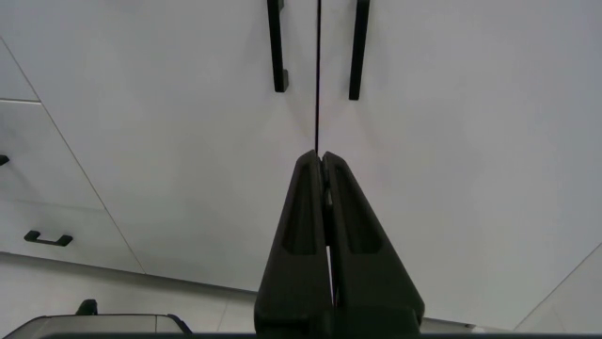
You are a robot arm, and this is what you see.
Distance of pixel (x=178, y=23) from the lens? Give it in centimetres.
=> 30.3 cm
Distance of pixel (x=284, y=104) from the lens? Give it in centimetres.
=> 33.9 cm
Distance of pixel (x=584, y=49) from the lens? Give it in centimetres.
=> 25.2 cm
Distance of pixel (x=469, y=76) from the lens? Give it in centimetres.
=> 28.2 cm
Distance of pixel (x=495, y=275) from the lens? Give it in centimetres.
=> 45.6 cm
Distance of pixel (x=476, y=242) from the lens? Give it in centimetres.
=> 41.9 cm
